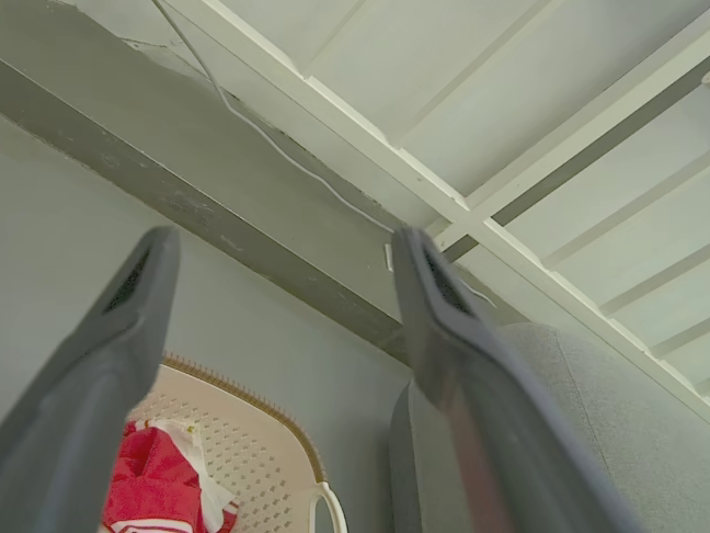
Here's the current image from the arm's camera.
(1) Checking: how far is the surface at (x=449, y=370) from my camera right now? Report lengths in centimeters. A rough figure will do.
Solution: Maybe 8 cm.
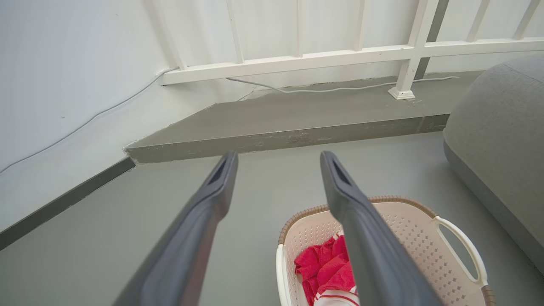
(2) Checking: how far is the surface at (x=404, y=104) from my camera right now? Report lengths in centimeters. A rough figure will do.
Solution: Maybe 74 cm.
